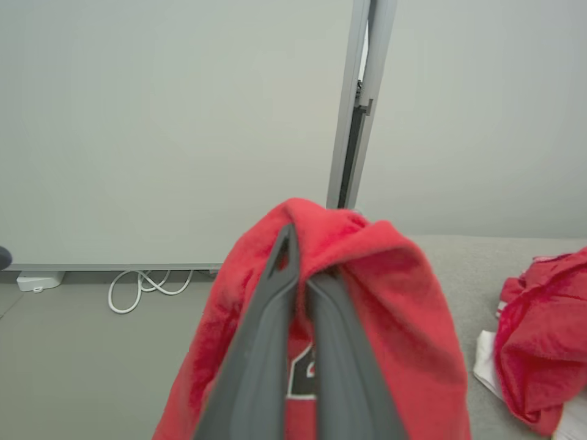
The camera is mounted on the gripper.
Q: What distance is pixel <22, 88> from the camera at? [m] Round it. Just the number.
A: 0.54
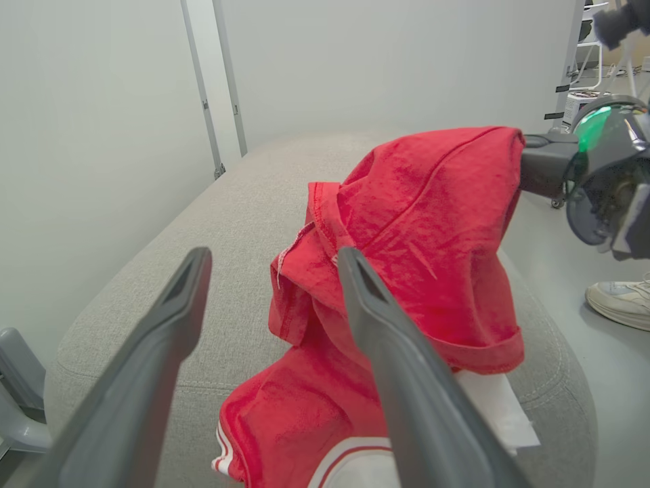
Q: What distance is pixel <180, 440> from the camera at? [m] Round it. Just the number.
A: 0.29
